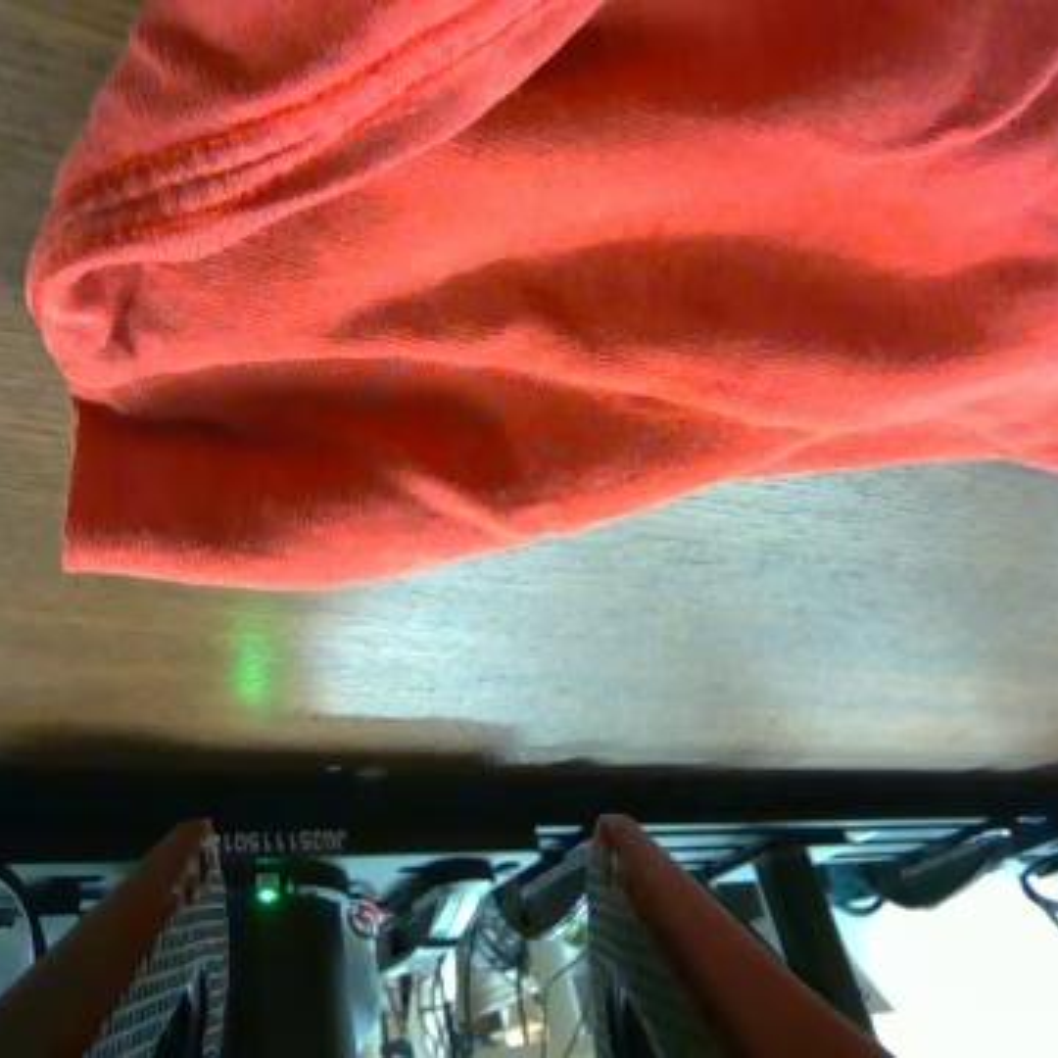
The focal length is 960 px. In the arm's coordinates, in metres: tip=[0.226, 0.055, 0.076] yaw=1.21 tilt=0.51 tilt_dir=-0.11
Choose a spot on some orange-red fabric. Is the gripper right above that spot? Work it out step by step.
Orange-red fabric: at (506, 265)
Spot straight below the gripper: (340, 354)
Offset right in the picture ≈ 0.025 m
Offset up in the picture ≈ 0.011 m
Picture right, in the arm's axes = (cos(yaw), sin(yaw)) = (cos(1.21), sin(1.21)) = (0.353, 0.936)
Picture up, in the arm's axes = (-sin(yaw), cos(yaw)) = (-0.936, 0.353)
Move = offset right × picture right + offset up × picture up = 0.025 × (0.353, 0.936) + 0.011 × (-0.936, 0.353) = (-0.001, 0.027) m
Target = tip + move = (0.226, 0.055) + (-0.001, 0.027) = (0.225, 0.082) m
Length of the move = √((-0.001)² + 0.027²) = 0.027 m
Lined up (within 0.02 m)? 0.027 ≥ 0.02, so no
